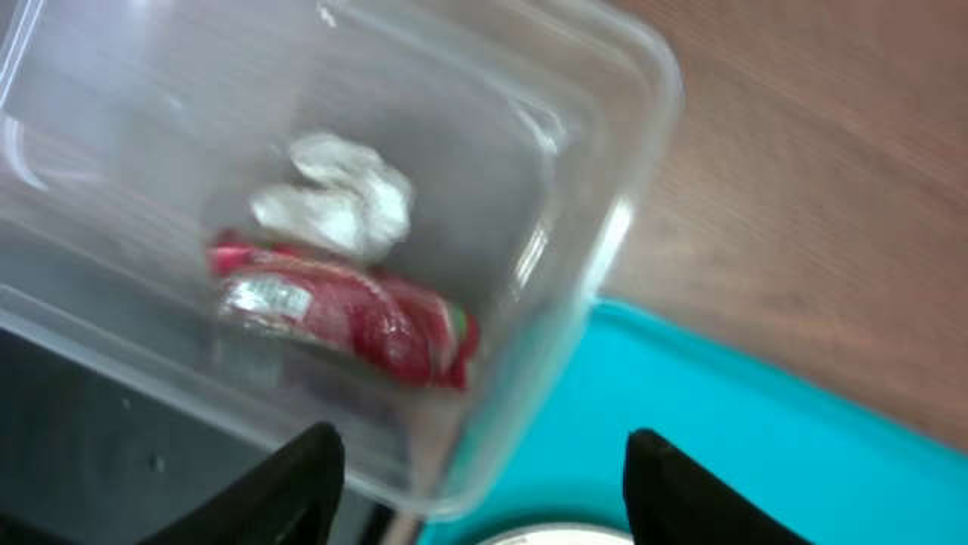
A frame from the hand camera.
To line up with the red snack wrapper near [300, 297], the gripper should sidestep left.
The side of the image the red snack wrapper near [300, 297] must move toward to reach the teal tray near [844, 476] is the right.
best vertical move in the frame to get away from the teal tray near [844, 476]: up
The way the red snack wrapper near [300, 297] must go, vertically in the frame, to land at the teal tray near [844, 476] is down.
